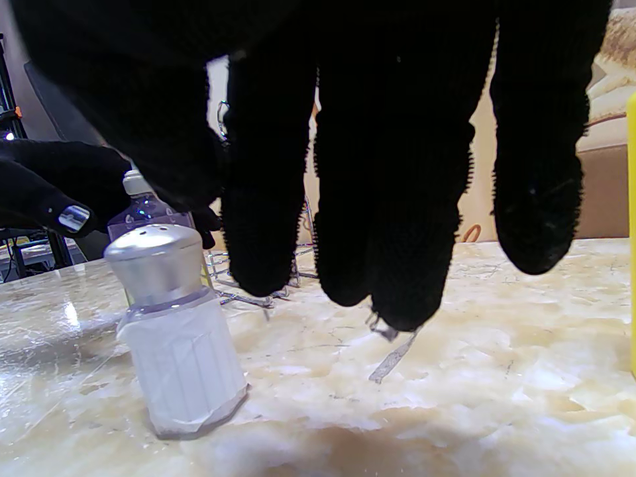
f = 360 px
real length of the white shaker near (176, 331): 3.8 inches
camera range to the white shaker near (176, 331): 6.0 inches
